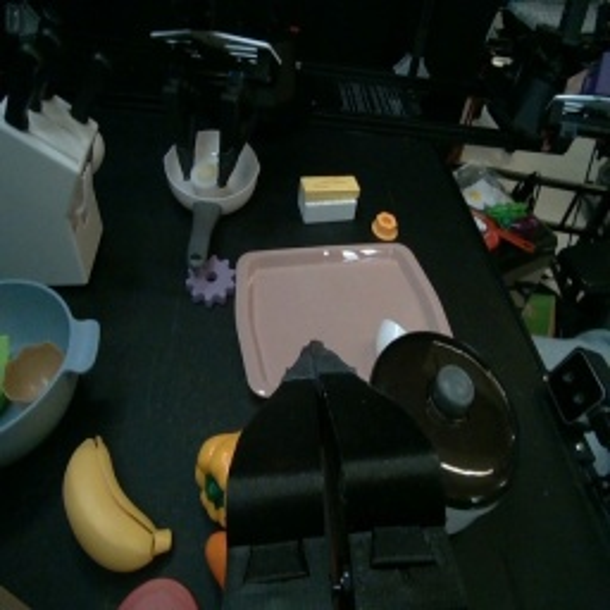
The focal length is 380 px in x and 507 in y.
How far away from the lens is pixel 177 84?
0.363m

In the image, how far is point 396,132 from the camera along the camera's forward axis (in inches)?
28.19

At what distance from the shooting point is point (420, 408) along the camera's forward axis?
0.293m

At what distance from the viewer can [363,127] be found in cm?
70.9

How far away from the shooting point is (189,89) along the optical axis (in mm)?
368

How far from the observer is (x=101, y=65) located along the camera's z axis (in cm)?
33.4

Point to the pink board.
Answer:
(332, 310)

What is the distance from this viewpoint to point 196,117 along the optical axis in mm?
384

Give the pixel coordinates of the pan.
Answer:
(210,172)

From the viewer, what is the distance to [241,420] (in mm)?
374
